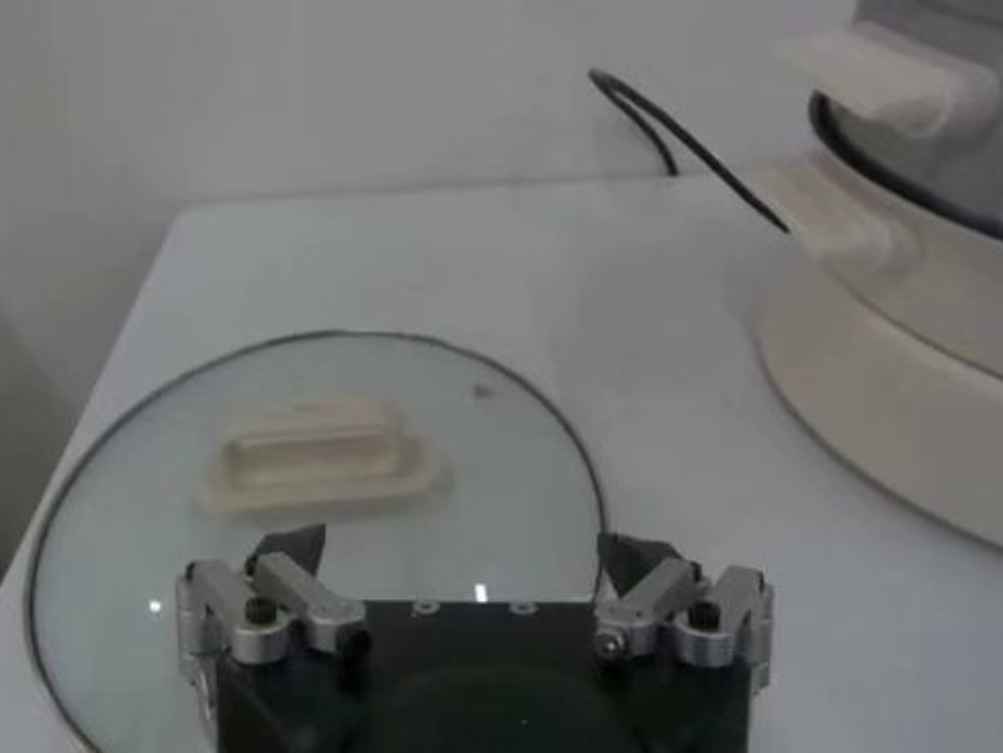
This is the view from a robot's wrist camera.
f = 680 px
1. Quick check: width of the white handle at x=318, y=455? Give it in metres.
0.05m
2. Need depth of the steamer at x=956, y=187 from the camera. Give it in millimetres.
265mm
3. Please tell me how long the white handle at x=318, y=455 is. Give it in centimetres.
10cm
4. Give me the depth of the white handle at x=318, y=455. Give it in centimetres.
31cm
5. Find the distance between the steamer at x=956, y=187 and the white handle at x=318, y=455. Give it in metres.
0.29m
